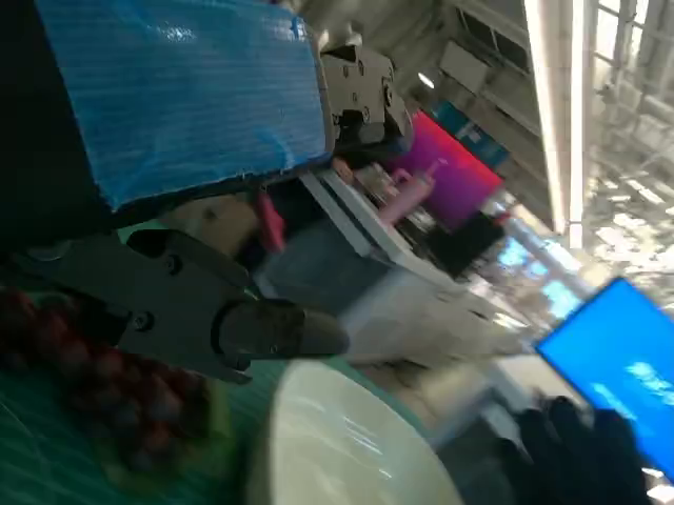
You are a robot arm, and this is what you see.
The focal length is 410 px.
the point at (x=360, y=289) observed depth = 6 ft
the point at (x=424, y=288) camera distance = 6 ft
the point at (x=390, y=347) depth estimate = 8 ft
distance camera to the point at (x=444, y=283) = 6 ft
nearer of the blurred grapes seen at (x=95, y=379) and the plate seen at (x=337, y=442) = The blurred grapes
the point at (x=606, y=340) depth value = 4 ft
the point at (x=360, y=289) distance from the plate seen at (x=337, y=442) = 5 ft
more distant: the point at (x=223, y=469) or the point at (x=536, y=239) = The point at (x=536, y=239)
